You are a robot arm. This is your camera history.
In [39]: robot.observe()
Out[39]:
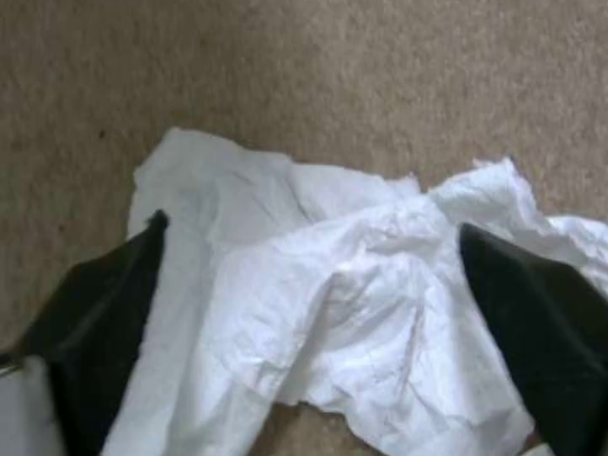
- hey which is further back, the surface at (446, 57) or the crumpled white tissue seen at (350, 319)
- the surface at (446, 57)
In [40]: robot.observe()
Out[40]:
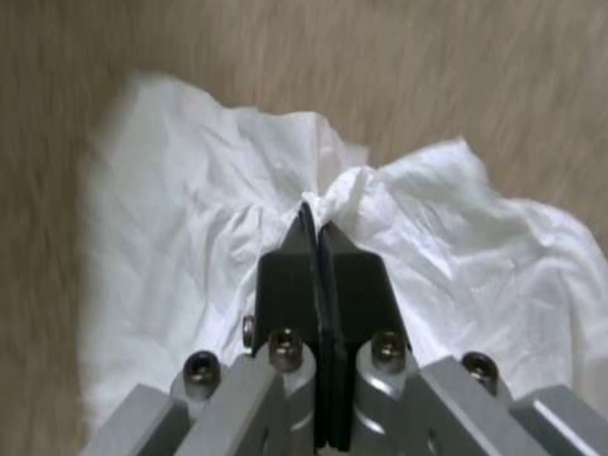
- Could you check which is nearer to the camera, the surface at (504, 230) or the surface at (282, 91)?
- the surface at (504, 230)
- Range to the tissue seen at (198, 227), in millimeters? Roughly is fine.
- 157 millimetres
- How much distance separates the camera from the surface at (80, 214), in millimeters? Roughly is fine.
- 162 millimetres
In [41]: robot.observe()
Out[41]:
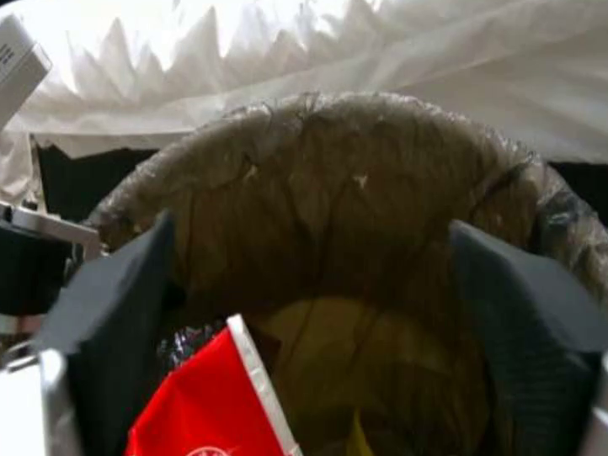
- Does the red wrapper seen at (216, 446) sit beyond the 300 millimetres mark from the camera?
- no
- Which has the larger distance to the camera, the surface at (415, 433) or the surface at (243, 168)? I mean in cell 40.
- the surface at (243, 168)
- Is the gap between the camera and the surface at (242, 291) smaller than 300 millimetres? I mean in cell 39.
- yes
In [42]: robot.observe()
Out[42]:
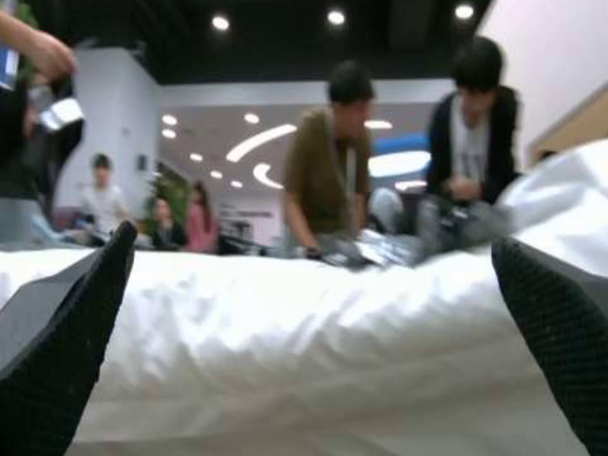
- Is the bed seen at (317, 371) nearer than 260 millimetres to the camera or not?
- no
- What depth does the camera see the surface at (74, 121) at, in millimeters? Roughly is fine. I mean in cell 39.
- 190 millimetres
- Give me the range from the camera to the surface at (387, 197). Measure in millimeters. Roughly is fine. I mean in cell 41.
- 212 millimetres
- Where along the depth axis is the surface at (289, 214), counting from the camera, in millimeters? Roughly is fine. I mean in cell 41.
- 233 millimetres
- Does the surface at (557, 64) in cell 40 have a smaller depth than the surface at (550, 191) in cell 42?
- yes
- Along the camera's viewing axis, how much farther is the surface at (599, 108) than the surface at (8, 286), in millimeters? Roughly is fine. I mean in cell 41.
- 250 millimetres
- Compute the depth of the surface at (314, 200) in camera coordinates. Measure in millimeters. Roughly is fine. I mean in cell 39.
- 163 millimetres
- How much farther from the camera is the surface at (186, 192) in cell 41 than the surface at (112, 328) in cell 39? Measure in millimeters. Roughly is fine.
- 126 millimetres
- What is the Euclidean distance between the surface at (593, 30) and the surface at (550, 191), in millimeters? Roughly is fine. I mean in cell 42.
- 1349 millimetres
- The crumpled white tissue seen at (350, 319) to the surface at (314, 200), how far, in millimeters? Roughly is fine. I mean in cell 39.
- 39 millimetres
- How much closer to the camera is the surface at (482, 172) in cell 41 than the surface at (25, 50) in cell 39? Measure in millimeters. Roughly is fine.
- 37 millimetres
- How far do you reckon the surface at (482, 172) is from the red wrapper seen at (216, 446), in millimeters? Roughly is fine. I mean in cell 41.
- 151 millimetres
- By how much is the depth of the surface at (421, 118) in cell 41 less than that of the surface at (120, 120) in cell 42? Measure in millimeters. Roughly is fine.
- 4241 millimetres
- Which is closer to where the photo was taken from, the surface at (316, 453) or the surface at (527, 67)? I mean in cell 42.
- the surface at (316, 453)
